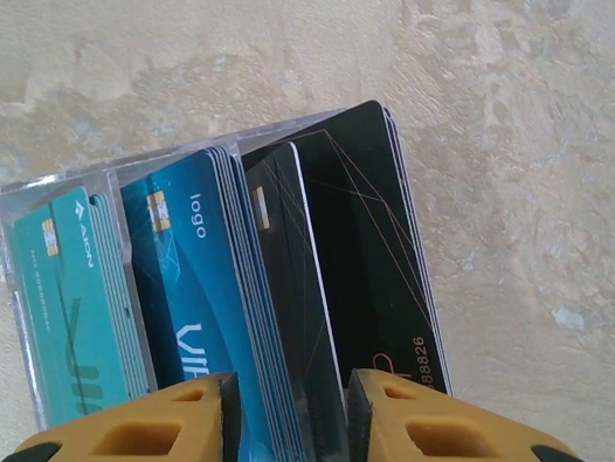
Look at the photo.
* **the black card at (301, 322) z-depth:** 4.7 inches
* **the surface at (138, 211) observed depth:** 5.1 inches
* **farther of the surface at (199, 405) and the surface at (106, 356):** The surface at (106, 356)
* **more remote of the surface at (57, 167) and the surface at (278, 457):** The surface at (57, 167)
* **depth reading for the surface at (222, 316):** 4.7 inches
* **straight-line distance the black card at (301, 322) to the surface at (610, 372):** 6.4 inches
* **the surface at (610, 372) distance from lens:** 8.1 inches
